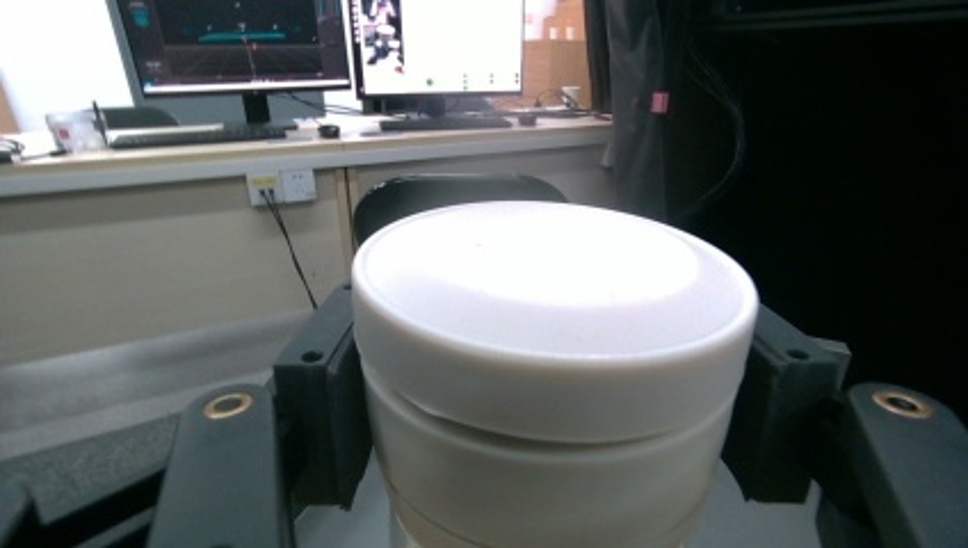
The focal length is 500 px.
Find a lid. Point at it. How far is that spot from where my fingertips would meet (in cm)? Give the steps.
Where the fingertips would meet: pixel (529, 303), depth ≈ 11.2 cm
Lid: pixel (553, 313), depth ≈ 6.7 cm
Ahead = object depth − fingertip depth = 6.7 − 11.2 = -4.5 cm
Right of the fingertips ≈ -0.1 cm
Down from the fingertips ≈ -0.1 cm
Total distance = √(ahead² + right² + down²) = √((-4.5)² + (-0.1)² + (-0.1)²) = 4.5 cm
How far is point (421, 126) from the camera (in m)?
1.629
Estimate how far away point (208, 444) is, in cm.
6.1
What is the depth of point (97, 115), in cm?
126.9
